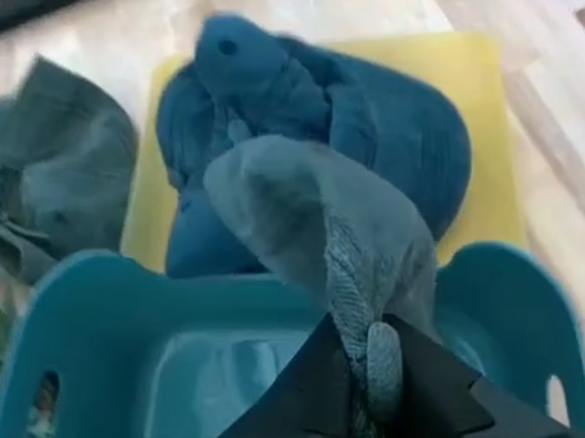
Pixel <5, 373> and the grey-green hat near <365, 363>: which one is nearer to the camera?
A. pixel <5, 373>
B. the grey-green hat near <365, 363>
Answer:
B
does pixel <361, 353> sit further than 6 cm away from the lens
A. Yes
B. No
Answer:
A
I'd like the distance from the camera to pixel <116, 211>.
A. 73.3 cm
B. 39.8 cm
Answer:
B
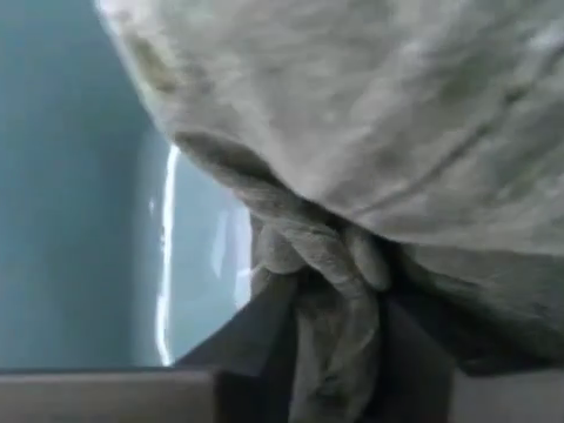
Pixel <60, 26> and pixel <260, 195>: which one is nearer to the camera?
A. pixel <60, 26>
B. pixel <260, 195>
Answer:
B
does pixel <243, 237> sit further than 33 cm away from the lens
A. Yes
B. No
Answer:
B
I'd like the distance from the camera to the grey hat near <407, 129>.
A. 5.3 cm
B. 8.1 cm
Answer:
A
